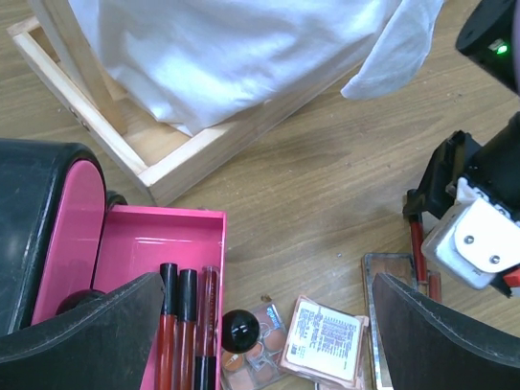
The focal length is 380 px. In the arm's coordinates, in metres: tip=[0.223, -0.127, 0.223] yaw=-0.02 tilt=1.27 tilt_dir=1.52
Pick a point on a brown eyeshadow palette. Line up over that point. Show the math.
Brown eyeshadow palette: at (247, 373)
Where the gripper would land: (257, 327)
Offset right in the image ≈ -0.004 m
Offset up in the image ≈ -0.027 m
Image right, in the arm's axes = (cos(yaw), sin(yaw)) = (cos(-0.02), sin(-0.02)) = (1.000, -0.020)
Image up, in the arm's axes = (-sin(yaw), cos(yaw)) = (0.020, 1.000)
Move = offset right * image right + offset up * image up = -0.004 * (1.000, -0.020) + (-0.027) * (0.020, 1.000) = (-0.005, -0.027) m
New position = tip + move = (0.223, -0.127) + (-0.005, -0.027) = (0.218, -0.154) m
Distance to move = sqrt((-0.005)^2 + (-0.027)^2) = 0.027 m
Lined up before the move (within 0.02 m)? 0.027 >= 0.02, so no
